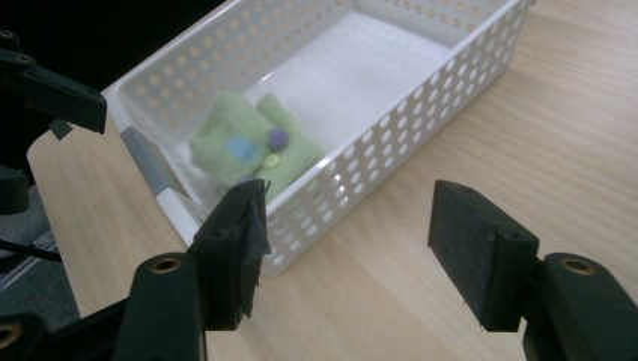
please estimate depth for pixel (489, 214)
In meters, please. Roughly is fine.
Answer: 0.08 m
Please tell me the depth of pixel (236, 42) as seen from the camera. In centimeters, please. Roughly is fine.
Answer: 32 cm
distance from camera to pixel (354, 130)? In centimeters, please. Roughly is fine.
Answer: 29 cm
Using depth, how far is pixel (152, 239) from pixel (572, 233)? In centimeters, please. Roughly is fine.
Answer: 32 cm
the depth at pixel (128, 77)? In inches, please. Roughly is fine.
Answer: 11 in
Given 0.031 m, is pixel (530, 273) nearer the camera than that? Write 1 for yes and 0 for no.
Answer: 0
